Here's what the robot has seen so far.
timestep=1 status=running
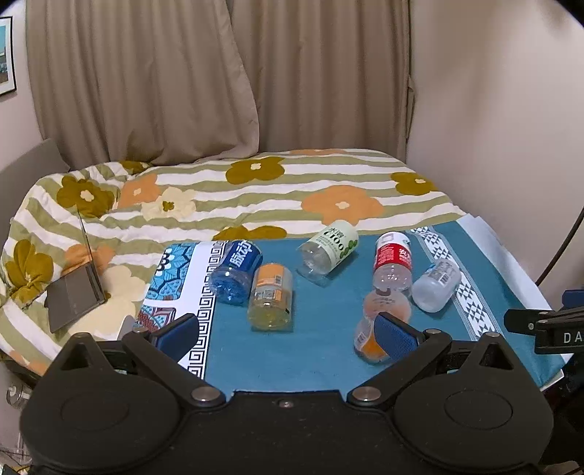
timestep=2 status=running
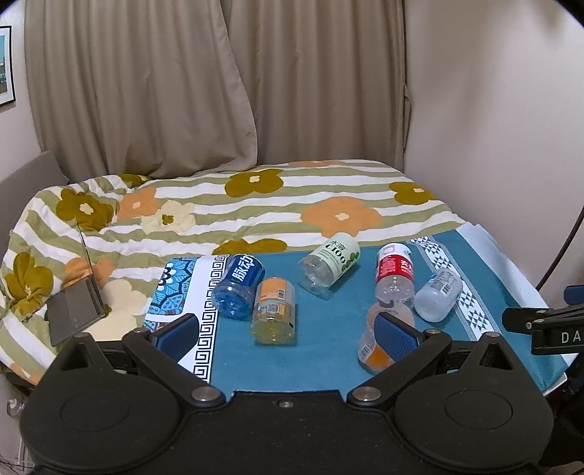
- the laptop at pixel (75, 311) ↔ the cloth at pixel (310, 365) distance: 73cm.
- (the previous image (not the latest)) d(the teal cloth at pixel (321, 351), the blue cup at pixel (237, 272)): 16cm.
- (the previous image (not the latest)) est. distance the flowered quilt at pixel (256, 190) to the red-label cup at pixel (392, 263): 76cm.
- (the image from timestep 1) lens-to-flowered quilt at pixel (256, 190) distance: 104cm.
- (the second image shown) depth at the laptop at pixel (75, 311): 63cm.
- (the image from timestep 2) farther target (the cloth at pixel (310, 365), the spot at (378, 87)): The spot at (378, 87).
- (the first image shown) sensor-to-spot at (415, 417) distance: 5cm.
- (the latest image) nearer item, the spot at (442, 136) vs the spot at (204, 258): The spot at (204, 258).
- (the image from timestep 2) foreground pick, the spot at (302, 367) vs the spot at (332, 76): The spot at (302, 367).
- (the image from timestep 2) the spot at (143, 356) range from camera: 7cm.
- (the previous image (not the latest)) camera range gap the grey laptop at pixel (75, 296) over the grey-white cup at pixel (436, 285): 30cm.
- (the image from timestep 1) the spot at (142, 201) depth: 106cm.
